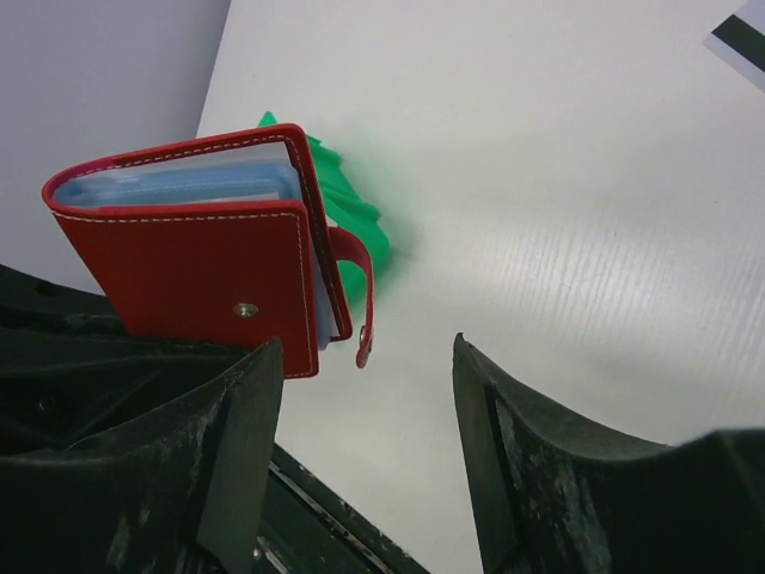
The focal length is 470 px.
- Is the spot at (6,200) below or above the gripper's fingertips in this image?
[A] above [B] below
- [A] above
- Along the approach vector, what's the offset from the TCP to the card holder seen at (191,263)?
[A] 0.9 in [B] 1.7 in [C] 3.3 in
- [A] 0.9 in
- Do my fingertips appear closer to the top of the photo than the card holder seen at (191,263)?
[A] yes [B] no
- [B] no
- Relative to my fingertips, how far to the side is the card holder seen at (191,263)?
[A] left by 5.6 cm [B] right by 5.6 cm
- [A] left by 5.6 cm
